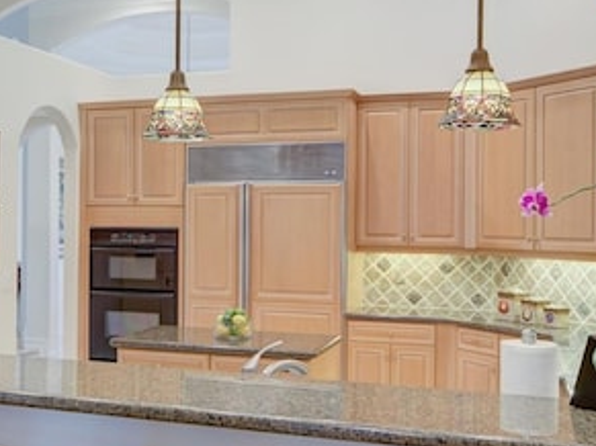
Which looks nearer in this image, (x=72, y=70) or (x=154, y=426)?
(x=154, y=426)

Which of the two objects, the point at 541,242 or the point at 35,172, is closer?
the point at 541,242

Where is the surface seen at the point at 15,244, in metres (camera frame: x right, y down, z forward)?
(-1.86, 0.14, 4.83)

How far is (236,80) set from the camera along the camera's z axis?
5.86 m

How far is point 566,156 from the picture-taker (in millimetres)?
4596

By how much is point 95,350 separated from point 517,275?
3.00 meters

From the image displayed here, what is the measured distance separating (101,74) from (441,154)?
270 cm

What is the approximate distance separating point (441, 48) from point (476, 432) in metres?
4.26

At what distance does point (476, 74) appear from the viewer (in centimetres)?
208

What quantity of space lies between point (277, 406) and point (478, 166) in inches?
143

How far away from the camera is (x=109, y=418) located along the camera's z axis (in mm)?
2048

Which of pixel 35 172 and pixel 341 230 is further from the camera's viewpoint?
pixel 35 172

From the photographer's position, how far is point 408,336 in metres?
5.13

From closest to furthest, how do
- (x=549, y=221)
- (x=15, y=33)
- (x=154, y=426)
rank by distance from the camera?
(x=154, y=426) → (x=549, y=221) → (x=15, y=33)

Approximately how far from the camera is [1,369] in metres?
2.21

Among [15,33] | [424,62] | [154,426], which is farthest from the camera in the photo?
[15,33]

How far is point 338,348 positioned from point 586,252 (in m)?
1.55

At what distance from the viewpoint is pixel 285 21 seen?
5794 millimetres

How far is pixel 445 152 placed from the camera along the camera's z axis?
529 centimetres

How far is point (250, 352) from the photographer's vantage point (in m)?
3.77

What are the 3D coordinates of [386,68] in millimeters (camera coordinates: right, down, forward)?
(615, -1111, 5628)

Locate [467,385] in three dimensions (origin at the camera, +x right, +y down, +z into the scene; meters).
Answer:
(1.03, 1.01, 4.90)

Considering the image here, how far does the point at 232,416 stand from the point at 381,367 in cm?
351
